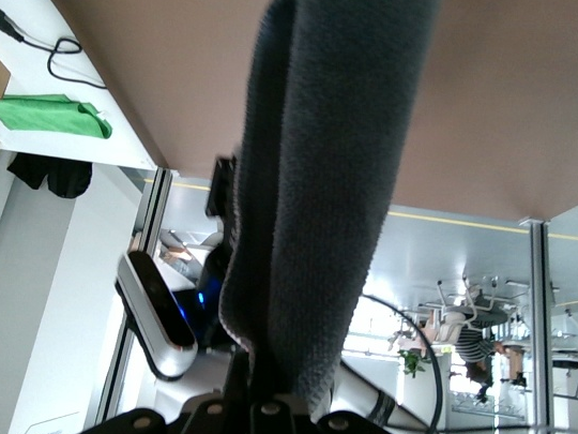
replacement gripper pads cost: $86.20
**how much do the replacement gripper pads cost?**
$86.20

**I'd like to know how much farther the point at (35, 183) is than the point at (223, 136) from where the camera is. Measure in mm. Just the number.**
1280

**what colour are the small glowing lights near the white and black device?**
blue

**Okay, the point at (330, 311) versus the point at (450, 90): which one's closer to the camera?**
point at (330, 311)

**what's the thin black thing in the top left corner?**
a cable

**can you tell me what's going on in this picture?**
a robot's gripper is holding a folded dark grey cloth in front of the camera, with an upside-down view of a table, a camera-like device and a person in a room behind it.

